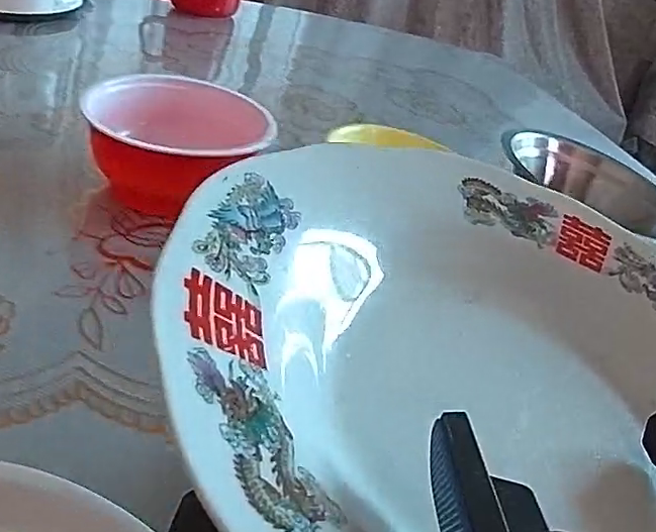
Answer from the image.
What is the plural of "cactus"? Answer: Cacti or cactuses
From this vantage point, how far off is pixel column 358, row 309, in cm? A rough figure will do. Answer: Roughly 17 centimetres.
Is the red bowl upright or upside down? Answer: The red bowl is upright.
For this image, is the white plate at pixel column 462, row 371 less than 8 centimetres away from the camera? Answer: No.
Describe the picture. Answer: A gripper is at a large white plate decorated with dragons and red Chinese characters, with a red bowl, a metal bowl and other dishes on a patterned table behind it.
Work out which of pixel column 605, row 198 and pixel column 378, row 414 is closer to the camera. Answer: Pixel column 378, row 414 is nearer.
